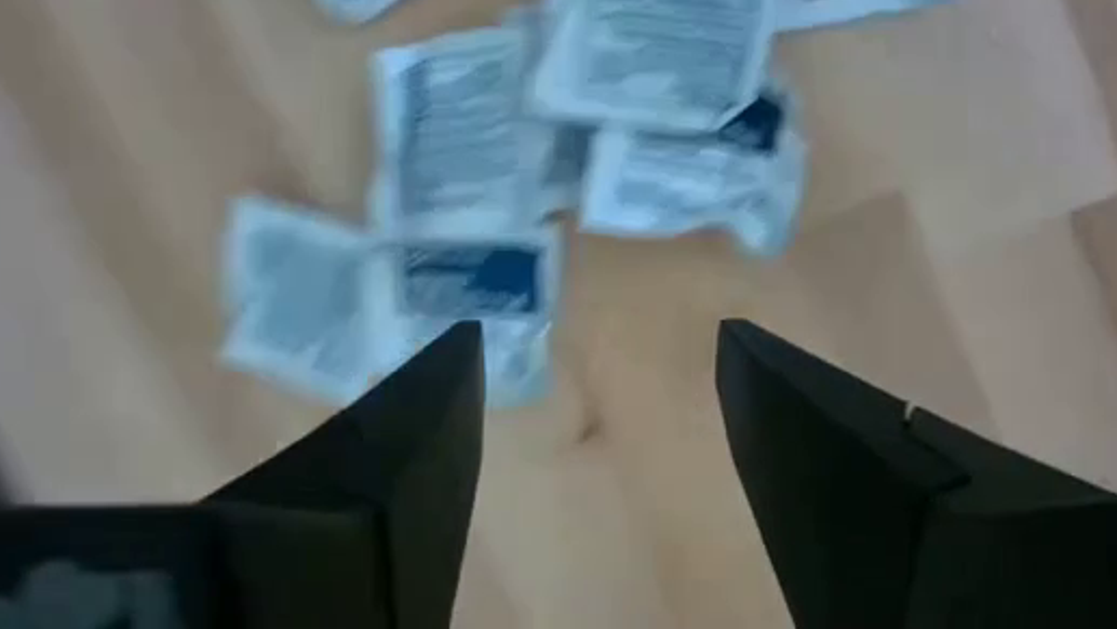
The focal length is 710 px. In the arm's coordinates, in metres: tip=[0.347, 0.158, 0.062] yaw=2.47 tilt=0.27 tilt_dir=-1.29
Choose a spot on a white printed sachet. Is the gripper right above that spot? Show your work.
White printed sachet: pixel (675, 184)
Going straight down, the gripper lands at: (652, 263)
Gap right in the image ≈ 0.005 m
Gap up in the image ≈ 0.019 m
Image right, in the arm's axes = (cos(yaw), sin(yaw)) = (cos(2.47), sin(2.47)) = (-0.783, 0.622)
Image up, in the arm's axes = (-sin(yaw), cos(yaw)) = (-0.622, -0.783)
Move = gap right × image right + gap up × image up = 0.005 × (-0.783, 0.622) + 0.019 × (-0.622, -0.783) = (-0.016, -0.012) m
Target = tip + move = (0.347, 0.158) + (-0.016, -0.012) = (0.331, 0.146) m
Distance to move = √((-0.016)² + (-0.012)²) = 0.02000 m
Lined up (within 0.02 m)? 0.02000 ≥ 0.02, so no
